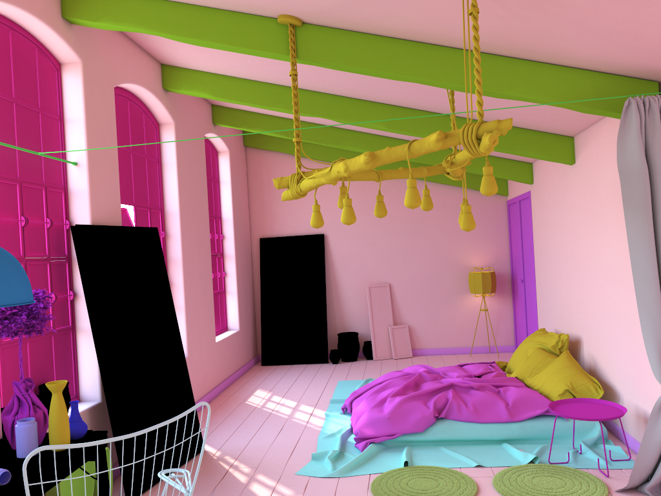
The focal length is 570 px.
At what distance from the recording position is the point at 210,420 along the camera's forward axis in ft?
21.7

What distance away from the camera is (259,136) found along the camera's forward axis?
10.1 meters

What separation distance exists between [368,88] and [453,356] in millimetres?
5425

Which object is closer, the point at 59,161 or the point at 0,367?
the point at 0,367

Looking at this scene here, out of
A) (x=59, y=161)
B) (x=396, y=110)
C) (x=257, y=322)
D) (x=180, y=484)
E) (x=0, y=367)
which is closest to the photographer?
(x=180, y=484)

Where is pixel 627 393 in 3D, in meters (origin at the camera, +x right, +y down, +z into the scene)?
(2.60, 1.22, 5.02)

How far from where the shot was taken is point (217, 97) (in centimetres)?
649

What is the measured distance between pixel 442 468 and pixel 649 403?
173cm

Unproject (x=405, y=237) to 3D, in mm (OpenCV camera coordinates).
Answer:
(1304, -288, 9927)

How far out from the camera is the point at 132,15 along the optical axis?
4505 millimetres

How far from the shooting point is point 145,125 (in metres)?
6.56

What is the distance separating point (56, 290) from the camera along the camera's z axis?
466cm

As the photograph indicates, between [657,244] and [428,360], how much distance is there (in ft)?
19.2

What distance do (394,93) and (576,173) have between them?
2.11 metres

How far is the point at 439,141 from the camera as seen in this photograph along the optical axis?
127 inches

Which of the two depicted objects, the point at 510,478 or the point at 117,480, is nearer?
the point at 510,478

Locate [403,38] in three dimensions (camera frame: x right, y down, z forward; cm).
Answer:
(55, -161, 426)

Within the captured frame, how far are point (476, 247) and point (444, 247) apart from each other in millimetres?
543

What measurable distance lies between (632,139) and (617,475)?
2563 mm

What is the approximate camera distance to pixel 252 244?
1023 centimetres

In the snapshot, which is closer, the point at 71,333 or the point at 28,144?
the point at 28,144

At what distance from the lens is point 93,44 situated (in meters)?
5.05

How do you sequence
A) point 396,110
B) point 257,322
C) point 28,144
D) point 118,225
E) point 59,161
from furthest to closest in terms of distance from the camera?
point 257,322
point 396,110
point 118,225
point 59,161
point 28,144
